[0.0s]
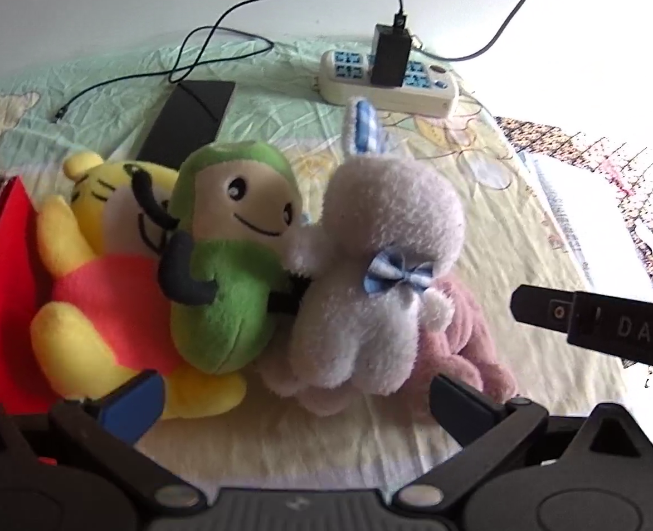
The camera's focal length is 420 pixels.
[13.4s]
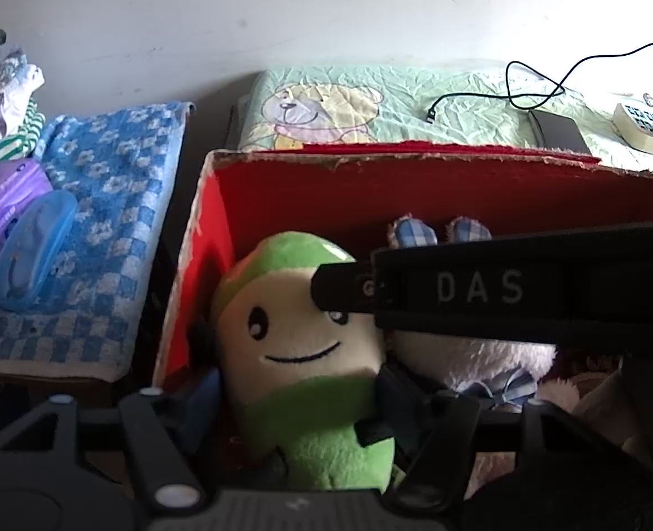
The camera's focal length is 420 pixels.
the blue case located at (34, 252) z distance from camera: 12.6 in.
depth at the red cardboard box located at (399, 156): 8.1 in.
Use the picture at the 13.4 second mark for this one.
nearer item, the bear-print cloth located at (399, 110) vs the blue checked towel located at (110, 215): The blue checked towel.
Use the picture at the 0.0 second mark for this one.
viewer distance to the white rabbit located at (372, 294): 7.7 in.
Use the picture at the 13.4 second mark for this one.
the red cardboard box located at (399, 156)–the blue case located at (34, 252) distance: 13.1 in.
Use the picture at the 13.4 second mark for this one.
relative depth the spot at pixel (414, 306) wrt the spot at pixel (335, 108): -15.7 in.
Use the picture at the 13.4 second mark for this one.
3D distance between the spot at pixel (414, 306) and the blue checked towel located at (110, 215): 15.3 in.
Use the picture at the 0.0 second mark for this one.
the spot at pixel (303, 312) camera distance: 7.9 in.
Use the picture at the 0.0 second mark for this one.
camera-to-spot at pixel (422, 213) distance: 7.4 in.
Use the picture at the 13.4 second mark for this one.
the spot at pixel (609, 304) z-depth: 1.8 in.
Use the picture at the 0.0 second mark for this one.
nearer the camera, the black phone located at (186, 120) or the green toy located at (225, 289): The green toy.
